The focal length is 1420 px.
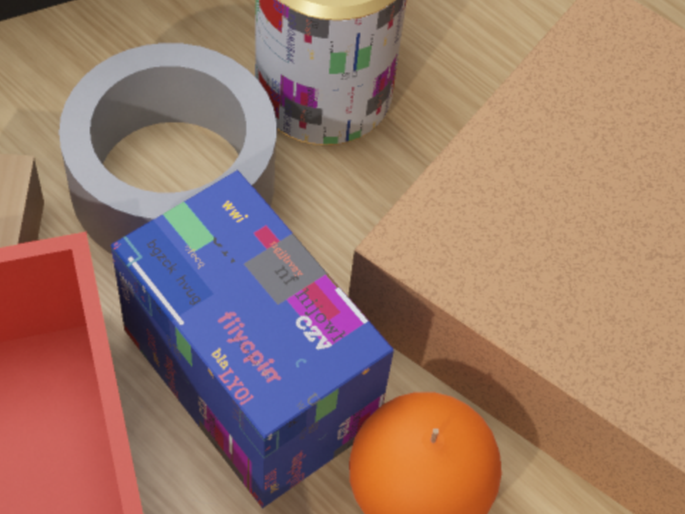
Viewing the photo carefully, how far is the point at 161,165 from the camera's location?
0.74 meters

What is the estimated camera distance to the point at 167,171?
0.74 meters

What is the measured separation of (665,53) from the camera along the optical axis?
0.71 metres

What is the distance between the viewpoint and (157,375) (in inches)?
26.63

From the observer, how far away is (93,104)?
0.69 metres

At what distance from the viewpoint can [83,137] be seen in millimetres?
685

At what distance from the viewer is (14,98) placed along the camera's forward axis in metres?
0.75

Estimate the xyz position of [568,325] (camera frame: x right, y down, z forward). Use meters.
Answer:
(0.101, 0.030, 0.630)

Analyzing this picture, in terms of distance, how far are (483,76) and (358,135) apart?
0.09 meters

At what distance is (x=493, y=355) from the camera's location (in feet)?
2.07

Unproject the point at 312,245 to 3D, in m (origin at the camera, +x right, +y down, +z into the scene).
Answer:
(-0.015, -0.006, 0.718)

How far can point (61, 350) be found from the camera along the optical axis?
677 millimetres

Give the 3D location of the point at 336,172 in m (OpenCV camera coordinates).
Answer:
(-0.003, -0.044, 0.741)
